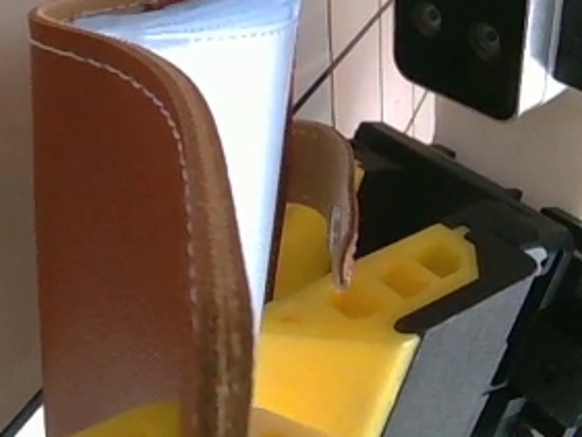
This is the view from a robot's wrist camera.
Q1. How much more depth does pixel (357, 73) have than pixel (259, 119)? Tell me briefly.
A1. Looks like 28.4 cm.

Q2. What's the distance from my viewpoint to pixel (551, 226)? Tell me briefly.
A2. About 20.3 cm from the camera.

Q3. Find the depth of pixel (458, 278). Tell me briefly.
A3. Somewhere near 18.4 cm.

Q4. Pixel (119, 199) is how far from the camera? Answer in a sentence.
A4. The depth is 10.5 cm.

